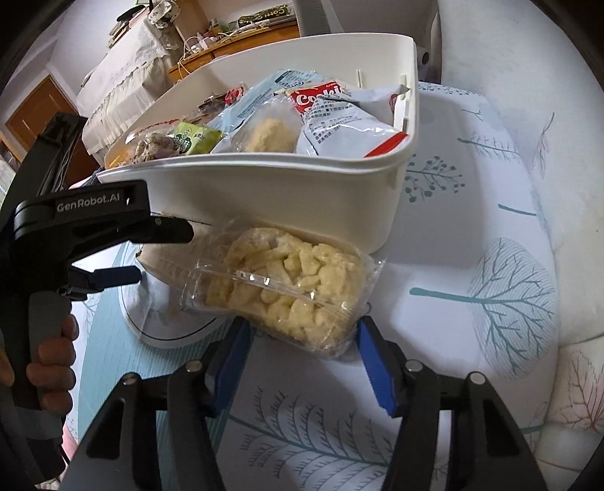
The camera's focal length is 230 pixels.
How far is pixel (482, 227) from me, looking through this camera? 13.5 cm.
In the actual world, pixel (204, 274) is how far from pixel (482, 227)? 19.8 cm.
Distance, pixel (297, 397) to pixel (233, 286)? 7.6 cm.
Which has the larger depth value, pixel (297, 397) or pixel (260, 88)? Pixel (260, 88).
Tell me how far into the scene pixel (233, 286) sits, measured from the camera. 12.8 cm.
